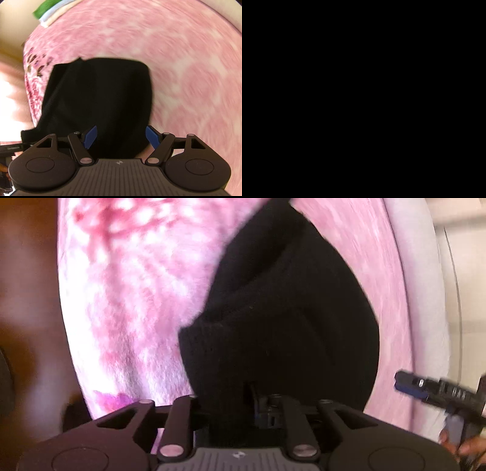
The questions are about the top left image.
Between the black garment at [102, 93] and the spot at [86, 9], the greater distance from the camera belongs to the spot at [86, 9].
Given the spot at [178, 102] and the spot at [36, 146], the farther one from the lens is the spot at [178, 102].
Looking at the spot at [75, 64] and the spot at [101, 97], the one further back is the spot at [75, 64].
